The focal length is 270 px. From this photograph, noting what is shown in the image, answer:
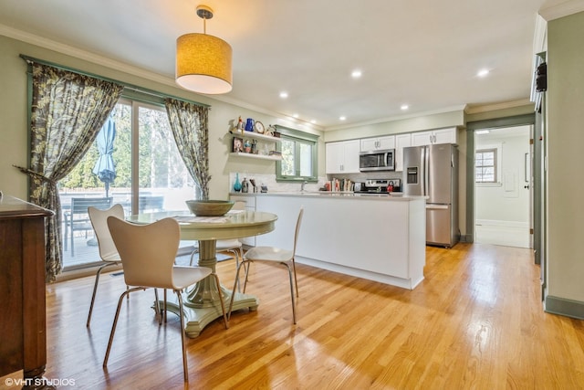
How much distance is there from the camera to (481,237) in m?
5.60

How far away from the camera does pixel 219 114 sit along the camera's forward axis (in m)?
4.31

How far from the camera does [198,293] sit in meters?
2.15

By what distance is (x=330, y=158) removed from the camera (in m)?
6.45

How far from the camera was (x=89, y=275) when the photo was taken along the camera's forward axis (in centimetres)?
310

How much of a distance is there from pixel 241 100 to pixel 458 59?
121 inches

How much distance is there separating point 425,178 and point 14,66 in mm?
5534

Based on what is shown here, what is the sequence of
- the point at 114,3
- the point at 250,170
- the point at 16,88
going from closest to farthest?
the point at 114,3 → the point at 16,88 → the point at 250,170

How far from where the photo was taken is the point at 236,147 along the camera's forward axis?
4.47 meters

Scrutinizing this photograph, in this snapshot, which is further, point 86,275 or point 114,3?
point 86,275

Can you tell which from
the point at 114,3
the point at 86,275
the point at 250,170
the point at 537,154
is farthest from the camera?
the point at 250,170

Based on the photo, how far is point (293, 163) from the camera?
5.80 m

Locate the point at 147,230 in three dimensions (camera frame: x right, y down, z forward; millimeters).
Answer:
(-749, 184, 1420)

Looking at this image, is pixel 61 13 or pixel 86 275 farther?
pixel 86 275

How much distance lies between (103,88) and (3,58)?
0.78 metres

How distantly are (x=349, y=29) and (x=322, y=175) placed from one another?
416 centimetres

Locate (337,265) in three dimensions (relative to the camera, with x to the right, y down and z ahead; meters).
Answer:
(0.54, 0.84, 3.29)

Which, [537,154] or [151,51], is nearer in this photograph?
[151,51]

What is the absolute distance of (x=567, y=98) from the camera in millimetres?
2143

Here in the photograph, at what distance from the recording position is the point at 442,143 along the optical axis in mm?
4750

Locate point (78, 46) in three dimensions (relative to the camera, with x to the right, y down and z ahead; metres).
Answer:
(-2.22, -1.55, 2.85)

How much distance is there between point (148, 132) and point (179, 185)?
81 cm

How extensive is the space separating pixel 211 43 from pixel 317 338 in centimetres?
222
